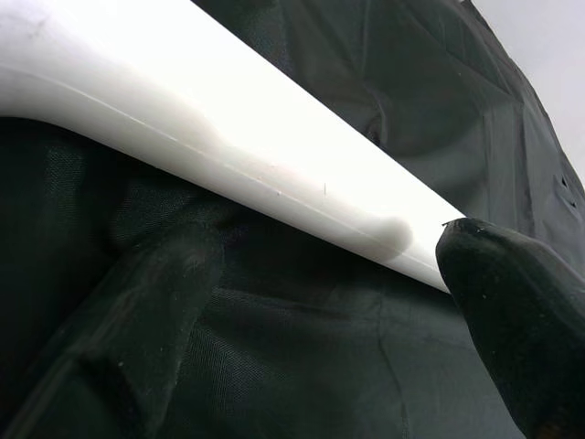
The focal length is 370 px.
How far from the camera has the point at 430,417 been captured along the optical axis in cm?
14.1

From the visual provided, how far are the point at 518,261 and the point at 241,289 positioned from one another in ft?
0.237

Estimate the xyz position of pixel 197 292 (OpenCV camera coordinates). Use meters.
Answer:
(-0.021, 0.016, 0.080)

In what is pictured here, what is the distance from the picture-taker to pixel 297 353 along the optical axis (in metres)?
0.118

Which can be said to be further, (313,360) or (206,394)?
(313,360)

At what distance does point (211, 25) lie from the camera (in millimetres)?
78

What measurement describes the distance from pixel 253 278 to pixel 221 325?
0.056 ft

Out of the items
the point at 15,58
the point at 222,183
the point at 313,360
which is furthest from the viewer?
the point at 313,360

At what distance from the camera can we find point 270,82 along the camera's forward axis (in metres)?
0.086

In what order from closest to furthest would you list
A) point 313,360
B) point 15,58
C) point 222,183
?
point 15,58
point 222,183
point 313,360

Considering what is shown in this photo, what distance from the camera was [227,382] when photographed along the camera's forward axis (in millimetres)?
99

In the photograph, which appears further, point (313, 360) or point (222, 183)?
point (313, 360)

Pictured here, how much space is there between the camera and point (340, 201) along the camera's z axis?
0.338 ft

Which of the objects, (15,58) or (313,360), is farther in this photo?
(313,360)

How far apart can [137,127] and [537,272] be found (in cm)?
8.2

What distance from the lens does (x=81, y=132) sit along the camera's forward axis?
7.5 cm

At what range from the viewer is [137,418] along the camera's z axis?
0.201ft

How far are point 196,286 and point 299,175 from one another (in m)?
0.037

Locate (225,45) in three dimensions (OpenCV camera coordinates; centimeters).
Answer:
(-1.5, -3.7, 7.9)

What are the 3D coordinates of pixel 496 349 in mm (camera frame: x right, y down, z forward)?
(39, 26, 72)

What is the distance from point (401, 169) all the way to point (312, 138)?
3.9cm

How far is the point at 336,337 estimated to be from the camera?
0.416 feet
